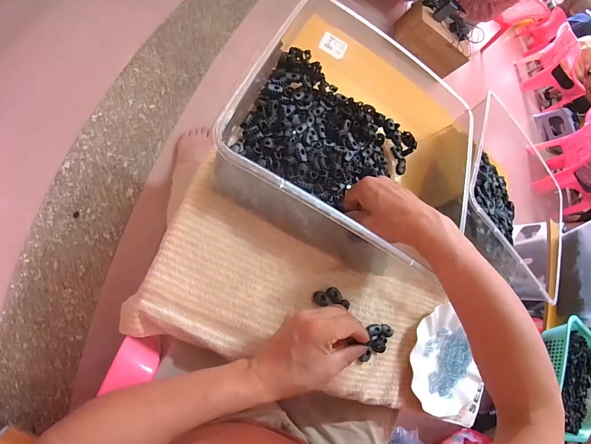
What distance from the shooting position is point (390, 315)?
487 mm

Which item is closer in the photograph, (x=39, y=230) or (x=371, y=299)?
(x=371, y=299)

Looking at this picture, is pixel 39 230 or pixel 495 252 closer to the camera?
pixel 495 252

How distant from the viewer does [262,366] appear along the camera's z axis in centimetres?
31.6

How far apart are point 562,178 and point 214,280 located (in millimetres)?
2343

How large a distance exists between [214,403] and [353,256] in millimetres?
274

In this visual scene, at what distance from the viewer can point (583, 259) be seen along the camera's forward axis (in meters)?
0.738

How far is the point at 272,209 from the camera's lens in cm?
41.6

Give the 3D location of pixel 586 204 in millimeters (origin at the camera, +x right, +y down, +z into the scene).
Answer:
(2042, -199, 1857)

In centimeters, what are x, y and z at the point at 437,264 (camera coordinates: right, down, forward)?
(14.7, 4.2, 34.1)

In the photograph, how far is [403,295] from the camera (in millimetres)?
507

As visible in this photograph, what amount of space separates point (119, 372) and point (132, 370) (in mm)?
16

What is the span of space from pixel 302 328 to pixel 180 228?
0.589 feet

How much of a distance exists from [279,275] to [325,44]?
17.00 inches

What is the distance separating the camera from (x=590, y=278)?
690 millimetres

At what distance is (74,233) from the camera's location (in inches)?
29.93

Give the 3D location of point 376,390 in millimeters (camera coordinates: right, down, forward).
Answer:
(115, 235, 445)

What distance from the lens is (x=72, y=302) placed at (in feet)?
2.340

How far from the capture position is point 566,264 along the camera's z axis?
0.809m

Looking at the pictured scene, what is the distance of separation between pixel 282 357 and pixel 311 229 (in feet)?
0.572
